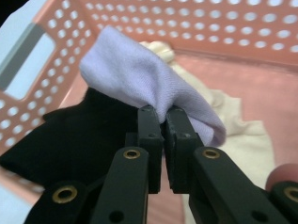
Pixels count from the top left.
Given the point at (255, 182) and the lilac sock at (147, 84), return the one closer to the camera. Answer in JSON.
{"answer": "lilac sock at (147, 84)"}
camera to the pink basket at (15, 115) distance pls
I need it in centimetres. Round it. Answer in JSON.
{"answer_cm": 21}
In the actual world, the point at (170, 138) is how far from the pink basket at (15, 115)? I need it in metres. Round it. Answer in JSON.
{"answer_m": 0.20}
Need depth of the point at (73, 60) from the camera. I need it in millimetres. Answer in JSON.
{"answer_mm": 261}
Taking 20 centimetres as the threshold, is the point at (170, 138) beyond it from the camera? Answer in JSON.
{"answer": false}
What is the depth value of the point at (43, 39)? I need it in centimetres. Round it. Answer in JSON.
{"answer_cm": 33}
